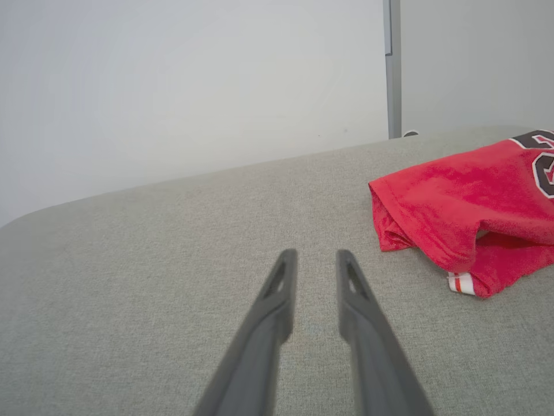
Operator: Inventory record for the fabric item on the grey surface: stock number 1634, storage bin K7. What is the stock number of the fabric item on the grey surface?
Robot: The fabric item's stock number is 1634.
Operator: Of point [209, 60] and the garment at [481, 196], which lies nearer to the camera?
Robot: The garment at [481, 196].
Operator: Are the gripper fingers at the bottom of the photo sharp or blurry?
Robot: Somewhat blurry
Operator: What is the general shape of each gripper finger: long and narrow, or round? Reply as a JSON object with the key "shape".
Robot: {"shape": "long and narrow"}
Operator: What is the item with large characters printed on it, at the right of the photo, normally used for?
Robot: Wearing as clothing
